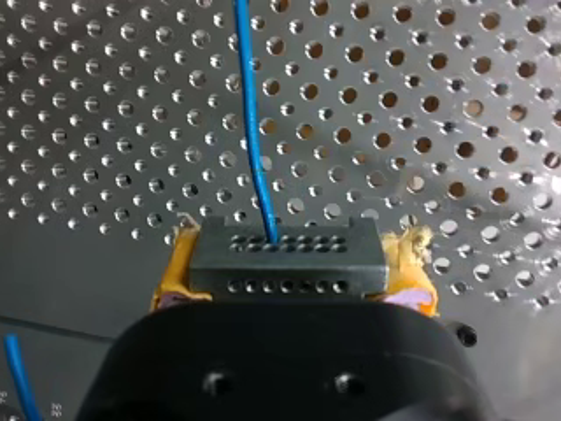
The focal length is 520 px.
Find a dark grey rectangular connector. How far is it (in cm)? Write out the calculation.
Pixel: (325, 264)
Edges: (191, 258), (383, 258)
Size in pixels = 383 - 191 = 192 px
Actual size: about 4.1 cm
Depth = focal length * actual size / size in pixels = 520 * 4.1 / 192 = 11.1 cm
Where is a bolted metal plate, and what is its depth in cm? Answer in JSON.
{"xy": [458, 113], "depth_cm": 25.5}
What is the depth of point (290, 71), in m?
0.27
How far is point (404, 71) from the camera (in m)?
0.26
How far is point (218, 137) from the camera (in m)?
0.28
